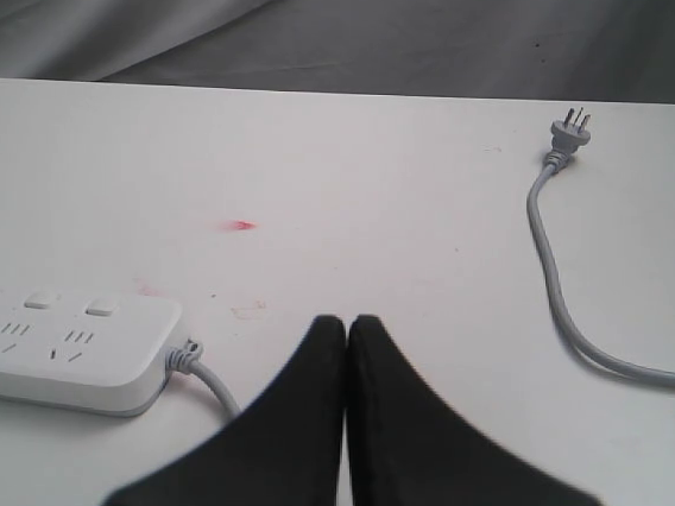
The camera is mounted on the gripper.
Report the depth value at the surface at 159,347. about 12.8 inches
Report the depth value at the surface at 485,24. about 44.7 inches
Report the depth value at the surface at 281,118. about 25.0 inches
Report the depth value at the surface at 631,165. about 20.4 inches
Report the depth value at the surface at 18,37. about 51.3 inches
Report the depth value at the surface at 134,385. about 12.2 inches
